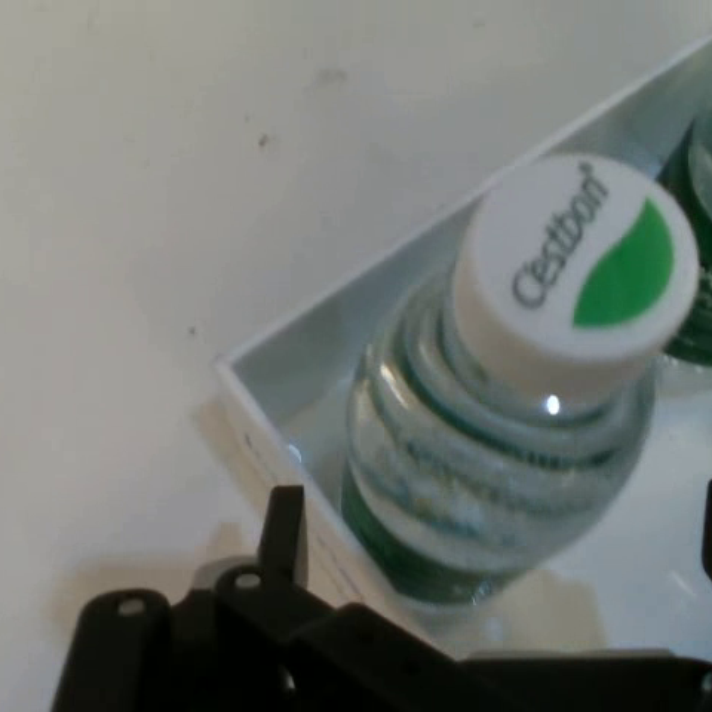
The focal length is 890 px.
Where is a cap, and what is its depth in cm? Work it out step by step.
Location: (576, 278)
Edges: (516, 392), (628, 167)
Size in pixels = √((628 − 516)² + (392 − 167)²) = 251 px
Real size ≈ 3.6 cm
Depth = focal length × real size ÷ size in pixels = 890 × 3.6 ÷ 251 = 12.8 cm
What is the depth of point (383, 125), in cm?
35.7
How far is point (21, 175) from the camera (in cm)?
34.9
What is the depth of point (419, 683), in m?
0.097
